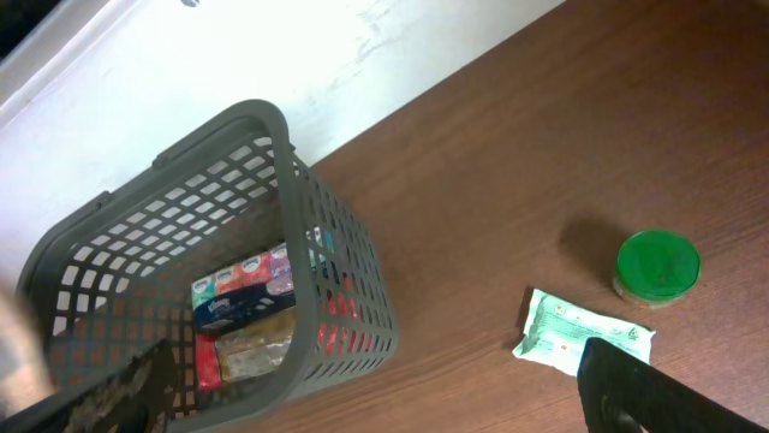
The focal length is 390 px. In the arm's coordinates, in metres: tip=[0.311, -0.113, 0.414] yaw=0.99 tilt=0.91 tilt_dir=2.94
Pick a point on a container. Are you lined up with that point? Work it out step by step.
Container: pixel (657, 259)
Where the gripper would land if it went straight down: (538, 372)
Offset right in the image ≈ 0.127 m
Offset up in the image ≈ 0.099 m
Image right, in the arm's axes = (cos(yaw), sin(yaw)) = (cos(0.99), sin(0.99)) = (0.549, 0.836)
Image up, in the arm's axes = (-sin(yaw), cos(yaw)) = (-0.836, 0.549)
Move = offset right × image right + offset up × image up = 0.127 × (0.549, 0.836) + 0.099 × (-0.836, 0.549) = (-0.013, 0.161) m
New position = tip + move = (0.311, -0.113) + (-0.013, 0.161) = (0.298, 0.048) m
Distance to move = √((-0.013)² + 0.161²) = 0.162 m
Lined up (within 0.02 m)? 0.162 ≥ 0.02, so no
